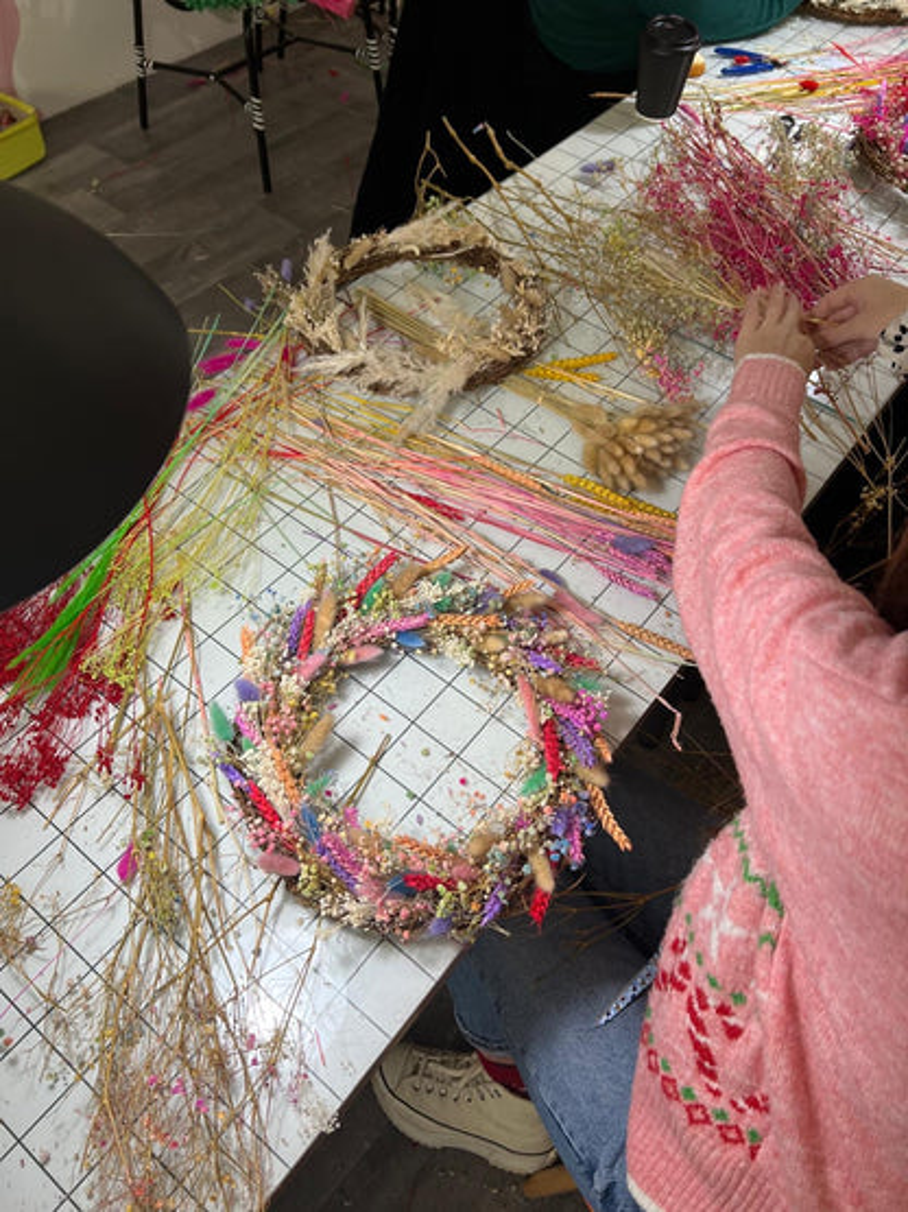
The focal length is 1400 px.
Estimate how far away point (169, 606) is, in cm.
130.4
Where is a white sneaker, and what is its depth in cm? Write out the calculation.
Pixel: (461, 1108)
Edge pixels: (378, 1066), (555, 1158)
Span in the image = √((555 - 378)² + (1158 - 1066)²) = 199 px
Real span ≈ 21.2 cm
Depth = focal length · real span / span in the image = 1400 · 21.2 / 199 = 149.1 cm
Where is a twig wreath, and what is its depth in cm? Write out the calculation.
Pixel: (337, 824)
Edge pixels: (210, 706), (629, 841)
Span in the image = √((629 - 210)² + (841 - 706)²) = 440 px
Real span ≈ 38.0 cm
Depth = focal length · real span / span in the image = 1400 · 38.0 / 440 = 120.9 cm
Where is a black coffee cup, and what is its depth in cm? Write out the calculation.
Pixel: (664, 64)
Edge pixels: (651, 119), (675, 18)
Span in the image = √((675 - 651)² + (119 - 18)²) = 104 px
Real span ≈ 12.3 cm
Depth = focal length · real span / span in the image = 1400 · 12.3 / 104 = 165.6 cm
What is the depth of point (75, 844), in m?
1.182
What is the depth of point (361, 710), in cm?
125.2
